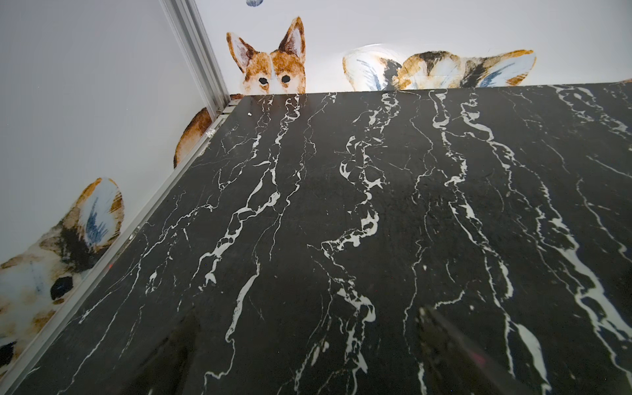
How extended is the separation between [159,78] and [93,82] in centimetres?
9.2

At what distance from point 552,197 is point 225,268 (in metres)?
0.302

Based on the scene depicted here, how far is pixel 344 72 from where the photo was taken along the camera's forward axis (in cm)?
40.4

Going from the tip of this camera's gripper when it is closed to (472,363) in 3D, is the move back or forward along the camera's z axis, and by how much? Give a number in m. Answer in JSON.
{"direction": "back", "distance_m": 0.028}

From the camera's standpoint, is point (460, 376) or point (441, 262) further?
point (441, 262)

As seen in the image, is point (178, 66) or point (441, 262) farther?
point (178, 66)

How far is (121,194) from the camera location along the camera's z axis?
11.47 inches

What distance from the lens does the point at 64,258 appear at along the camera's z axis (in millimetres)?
239

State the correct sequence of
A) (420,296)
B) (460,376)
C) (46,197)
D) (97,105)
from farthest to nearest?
1. (97,105)
2. (46,197)
3. (420,296)
4. (460,376)

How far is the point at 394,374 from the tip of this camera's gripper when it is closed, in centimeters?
8.6

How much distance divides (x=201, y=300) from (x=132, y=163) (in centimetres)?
23.0

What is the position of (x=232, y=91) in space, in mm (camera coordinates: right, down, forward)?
(-161, -200, 466)

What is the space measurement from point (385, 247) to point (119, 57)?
1.239ft

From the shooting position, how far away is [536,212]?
19.3cm

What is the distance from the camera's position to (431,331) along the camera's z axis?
88 mm

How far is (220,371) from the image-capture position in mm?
148

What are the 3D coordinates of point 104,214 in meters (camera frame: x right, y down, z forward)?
(-0.253, 0.025, 0.272)

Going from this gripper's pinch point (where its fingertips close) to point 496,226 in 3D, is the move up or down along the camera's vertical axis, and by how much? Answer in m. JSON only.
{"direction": "up", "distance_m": 0.023}

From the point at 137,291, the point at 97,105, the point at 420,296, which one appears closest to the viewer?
the point at 420,296

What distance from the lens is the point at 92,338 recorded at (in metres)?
0.172

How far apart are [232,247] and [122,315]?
97 mm

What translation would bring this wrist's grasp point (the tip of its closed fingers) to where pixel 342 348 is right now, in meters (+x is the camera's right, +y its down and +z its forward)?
(0.022, 0.047, 0.052)

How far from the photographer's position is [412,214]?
0.208m

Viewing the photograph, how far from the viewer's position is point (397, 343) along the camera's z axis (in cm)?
14.6

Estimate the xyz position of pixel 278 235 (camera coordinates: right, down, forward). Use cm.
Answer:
(-2.9, 3.8, 21.2)

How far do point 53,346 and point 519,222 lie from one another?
39.1 cm

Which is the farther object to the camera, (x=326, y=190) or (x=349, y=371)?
(x=326, y=190)
